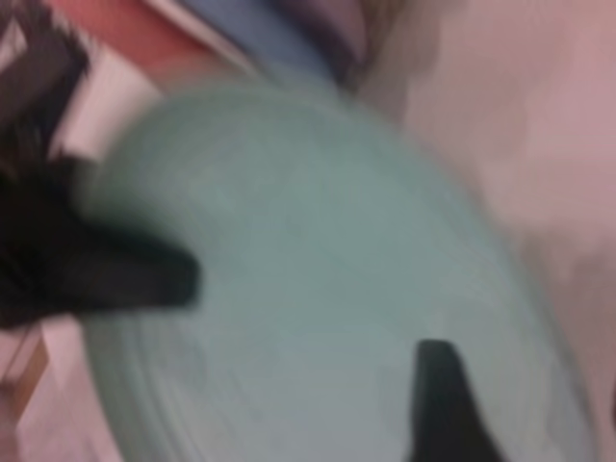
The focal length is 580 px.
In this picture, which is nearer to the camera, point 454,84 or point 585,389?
point 585,389

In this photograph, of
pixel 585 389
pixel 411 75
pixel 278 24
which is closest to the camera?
pixel 585 389

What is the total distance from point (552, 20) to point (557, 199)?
0.321 ft

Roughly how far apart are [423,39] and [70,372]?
475 millimetres

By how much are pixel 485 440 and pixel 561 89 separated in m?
0.252

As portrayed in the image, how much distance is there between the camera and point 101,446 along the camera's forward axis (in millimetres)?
521

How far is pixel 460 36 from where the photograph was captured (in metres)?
0.350

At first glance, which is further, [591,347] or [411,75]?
[411,75]

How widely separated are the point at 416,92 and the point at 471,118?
47 millimetres

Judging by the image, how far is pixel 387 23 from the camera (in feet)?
1.282

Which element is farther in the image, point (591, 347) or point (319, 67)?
point (319, 67)

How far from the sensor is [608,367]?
247 millimetres

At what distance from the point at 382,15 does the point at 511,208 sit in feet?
0.543

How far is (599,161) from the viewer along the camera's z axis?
273 mm

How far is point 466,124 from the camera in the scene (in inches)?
13.07

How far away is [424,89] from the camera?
360mm

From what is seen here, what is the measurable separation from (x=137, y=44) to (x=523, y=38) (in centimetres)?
20.5

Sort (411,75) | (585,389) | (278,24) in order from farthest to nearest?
1. (411,75)
2. (278,24)
3. (585,389)

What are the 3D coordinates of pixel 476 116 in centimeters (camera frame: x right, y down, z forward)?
(9.7, -6.6, 32.8)

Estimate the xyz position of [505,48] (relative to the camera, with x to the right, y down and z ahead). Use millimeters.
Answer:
(112, -103, 325)

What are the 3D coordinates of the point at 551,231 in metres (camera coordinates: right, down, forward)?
(0.119, -0.002, 0.283)

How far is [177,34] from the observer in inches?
12.20

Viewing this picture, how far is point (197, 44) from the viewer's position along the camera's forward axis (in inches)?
12.53
